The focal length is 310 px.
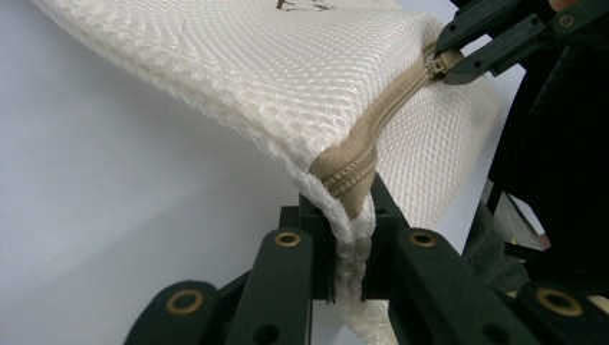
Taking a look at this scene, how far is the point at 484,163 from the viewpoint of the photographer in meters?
0.215

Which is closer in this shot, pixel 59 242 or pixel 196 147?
pixel 59 242

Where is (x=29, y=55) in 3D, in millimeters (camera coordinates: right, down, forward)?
(-92, -39, 104)

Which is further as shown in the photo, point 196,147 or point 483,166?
point 483,166

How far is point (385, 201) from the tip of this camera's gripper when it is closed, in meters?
0.035

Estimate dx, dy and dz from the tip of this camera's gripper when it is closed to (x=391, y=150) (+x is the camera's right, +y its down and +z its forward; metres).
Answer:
(0.030, -0.018, 0.030)

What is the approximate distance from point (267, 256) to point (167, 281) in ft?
0.140

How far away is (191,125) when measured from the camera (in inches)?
4.71

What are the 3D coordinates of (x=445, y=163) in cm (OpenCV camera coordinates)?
(7.6, -0.5, 16.8)

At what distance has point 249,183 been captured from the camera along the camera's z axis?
118 millimetres

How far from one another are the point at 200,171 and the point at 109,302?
48mm

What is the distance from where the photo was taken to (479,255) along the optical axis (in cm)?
27.3

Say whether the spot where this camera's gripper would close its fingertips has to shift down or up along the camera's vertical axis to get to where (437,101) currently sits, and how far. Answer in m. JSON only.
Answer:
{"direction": "up", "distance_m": 0.047}

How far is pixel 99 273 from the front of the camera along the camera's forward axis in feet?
0.267

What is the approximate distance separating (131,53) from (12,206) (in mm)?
51

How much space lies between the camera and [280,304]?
0.166ft

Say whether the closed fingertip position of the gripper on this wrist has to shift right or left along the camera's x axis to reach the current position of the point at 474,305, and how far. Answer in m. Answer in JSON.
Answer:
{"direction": "right", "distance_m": 0.018}

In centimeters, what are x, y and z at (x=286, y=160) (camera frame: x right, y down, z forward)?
(-0.5, -0.3, 7.8)

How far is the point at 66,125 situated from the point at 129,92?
0.97 inches

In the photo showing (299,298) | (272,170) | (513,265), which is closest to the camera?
(299,298)

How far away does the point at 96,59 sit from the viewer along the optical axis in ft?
0.378

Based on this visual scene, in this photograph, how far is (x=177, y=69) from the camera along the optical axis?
0.086 metres

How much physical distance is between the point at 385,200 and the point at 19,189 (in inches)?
3.83

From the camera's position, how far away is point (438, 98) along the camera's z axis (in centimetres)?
17.3

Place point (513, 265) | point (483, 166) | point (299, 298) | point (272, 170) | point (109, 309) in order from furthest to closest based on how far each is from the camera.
point (513, 265)
point (483, 166)
point (272, 170)
point (109, 309)
point (299, 298)

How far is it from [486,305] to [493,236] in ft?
0.926

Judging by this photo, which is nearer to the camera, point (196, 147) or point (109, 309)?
point (109, 309)
